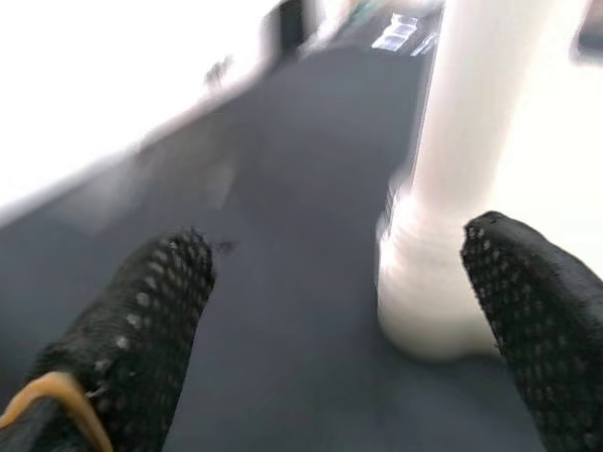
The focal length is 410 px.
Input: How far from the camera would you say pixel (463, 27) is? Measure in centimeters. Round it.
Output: Estimated at 14 centimeters.
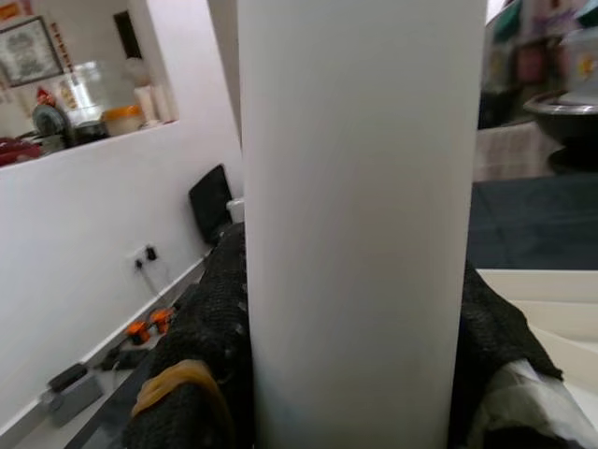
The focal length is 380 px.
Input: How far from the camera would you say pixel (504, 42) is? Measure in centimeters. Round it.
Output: Estimated at 97 centimeters.
